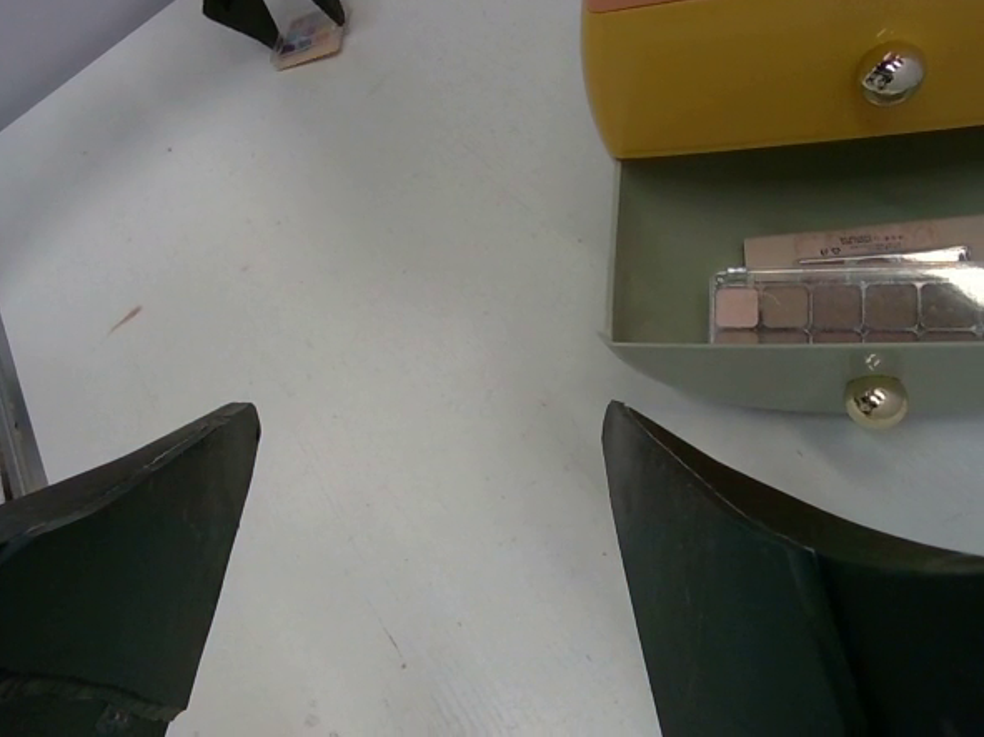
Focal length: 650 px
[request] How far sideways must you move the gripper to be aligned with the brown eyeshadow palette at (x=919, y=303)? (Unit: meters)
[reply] 0.207m right.
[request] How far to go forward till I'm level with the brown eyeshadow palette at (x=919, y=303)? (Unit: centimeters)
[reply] 11.2cm.
